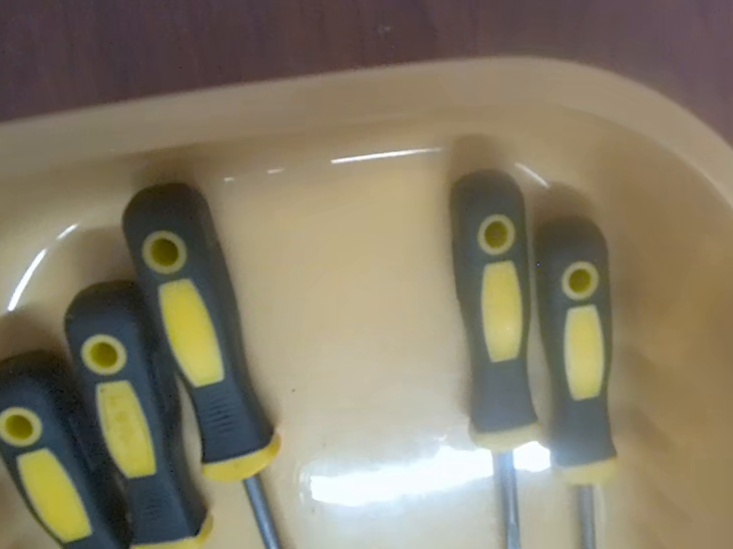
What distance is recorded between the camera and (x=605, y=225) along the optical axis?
0.153 metres

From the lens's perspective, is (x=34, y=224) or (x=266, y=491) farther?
(x=266, y=491)

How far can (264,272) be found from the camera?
0.161m

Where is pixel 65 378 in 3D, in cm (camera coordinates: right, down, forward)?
(-6.2, 2.0, 16.1)

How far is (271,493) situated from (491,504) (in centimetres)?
5.7

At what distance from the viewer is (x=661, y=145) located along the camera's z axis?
0.301 ft

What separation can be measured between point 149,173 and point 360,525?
0.097 m

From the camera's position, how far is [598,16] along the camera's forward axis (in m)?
0.143

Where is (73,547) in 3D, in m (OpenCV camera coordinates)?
(-0.062, 0.056, 0.166)

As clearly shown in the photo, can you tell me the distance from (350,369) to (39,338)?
67 mm

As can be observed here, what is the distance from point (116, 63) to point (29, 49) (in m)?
0.017

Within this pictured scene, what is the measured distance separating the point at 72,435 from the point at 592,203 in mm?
124

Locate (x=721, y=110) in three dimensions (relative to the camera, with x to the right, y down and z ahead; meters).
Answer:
(0.086, -0.037, 0.148)

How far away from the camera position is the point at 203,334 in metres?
0.151

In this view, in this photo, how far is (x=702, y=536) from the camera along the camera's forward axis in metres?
0.138

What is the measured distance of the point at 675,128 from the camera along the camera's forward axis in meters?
0.091

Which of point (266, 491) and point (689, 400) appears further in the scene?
point (266, 491)

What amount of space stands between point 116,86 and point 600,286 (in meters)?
0.112

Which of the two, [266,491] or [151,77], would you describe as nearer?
[151,77]

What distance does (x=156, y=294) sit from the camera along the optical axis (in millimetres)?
148

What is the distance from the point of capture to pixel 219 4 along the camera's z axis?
0.146 m
